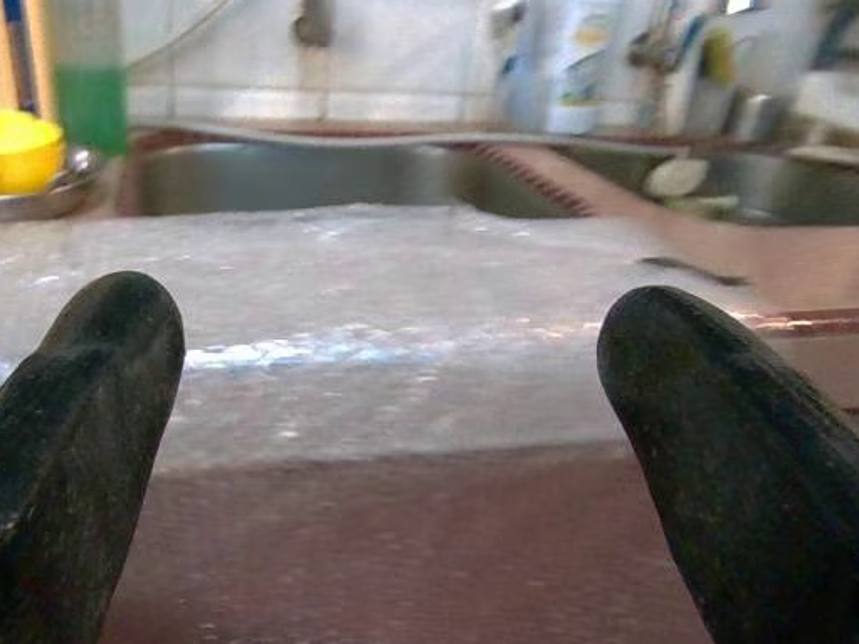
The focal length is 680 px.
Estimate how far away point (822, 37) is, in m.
0.94
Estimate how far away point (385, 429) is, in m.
0.36
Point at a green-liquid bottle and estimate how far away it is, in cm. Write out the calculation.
Pixel: (88, 46)
Endpoints: (57, 37), (122, 33)
Apparent span = √((122 − 57)² + (37 − 33)²) = 65 px
True span ≈ 5.7 cm
Distance = focal length × true span ÷ apparent span = 680 × 5.7 ÷ 65 = 59.6 cm
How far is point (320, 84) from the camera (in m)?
0.86
